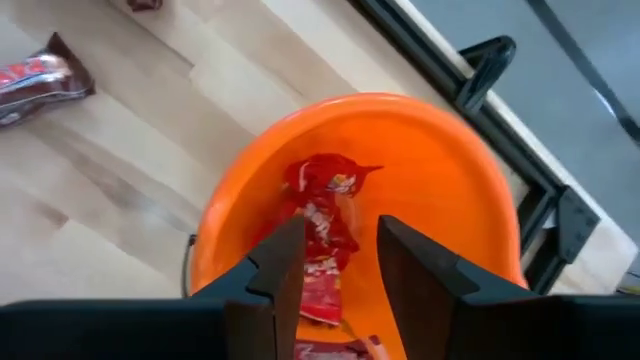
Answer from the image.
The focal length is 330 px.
> How far is the spot at pixel column 184, row 147 from where the picture was taken? No need to be exact.
25 cm
> The spot at pixel column 441, row 320 to the spot at pixel column 184, row 147, how far? No need to be exact.
23 cm
> Could you estimate how far the spot at pixel column 117, row 203 is from the camera? No need to be exact.
24 cm
> depth from camera for the spot at pixel column 441, row 320
No need to be exact.
7 cm
